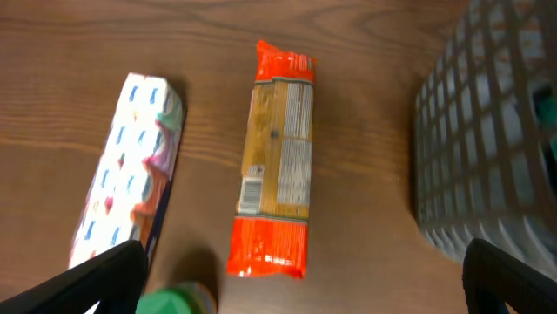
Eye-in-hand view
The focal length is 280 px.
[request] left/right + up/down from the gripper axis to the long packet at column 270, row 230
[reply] Left by 1.2 cm; down by 14.6 cm.
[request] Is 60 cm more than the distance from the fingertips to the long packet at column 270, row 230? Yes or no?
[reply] Yes.
